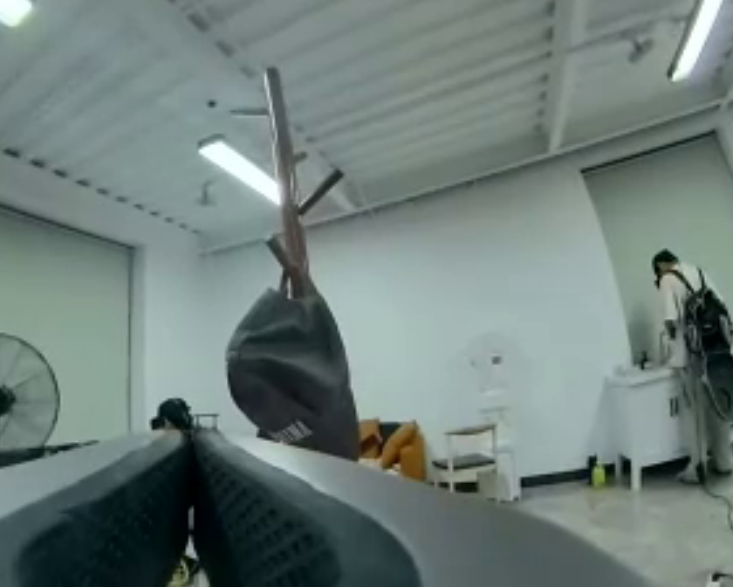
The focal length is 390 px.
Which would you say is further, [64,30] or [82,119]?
[82,119]

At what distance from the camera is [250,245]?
559.2 cm

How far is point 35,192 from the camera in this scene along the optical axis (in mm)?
2917

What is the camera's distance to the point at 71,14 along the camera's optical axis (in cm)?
155.8

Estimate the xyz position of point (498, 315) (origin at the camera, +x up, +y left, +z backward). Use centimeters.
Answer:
(-25.1, -143.5, -463.9)

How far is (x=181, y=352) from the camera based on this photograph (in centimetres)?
515.8

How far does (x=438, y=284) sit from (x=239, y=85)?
124.41 inches

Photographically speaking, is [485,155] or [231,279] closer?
[485,155]

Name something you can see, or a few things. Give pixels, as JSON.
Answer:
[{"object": "stand", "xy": [276, 150]}, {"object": "cap", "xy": [291, 368]}]

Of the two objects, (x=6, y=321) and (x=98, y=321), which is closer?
(x=6, y=321)

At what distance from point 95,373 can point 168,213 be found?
7.619 ft

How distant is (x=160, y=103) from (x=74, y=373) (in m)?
3.200

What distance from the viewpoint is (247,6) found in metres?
2.059

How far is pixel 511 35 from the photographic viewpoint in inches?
117.83

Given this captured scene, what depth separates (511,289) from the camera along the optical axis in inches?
182.16

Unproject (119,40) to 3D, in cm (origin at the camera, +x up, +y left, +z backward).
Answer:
(169.1, 150.0, -191.2)

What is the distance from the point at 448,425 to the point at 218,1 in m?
4.552

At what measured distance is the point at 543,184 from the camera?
4654 millimetres
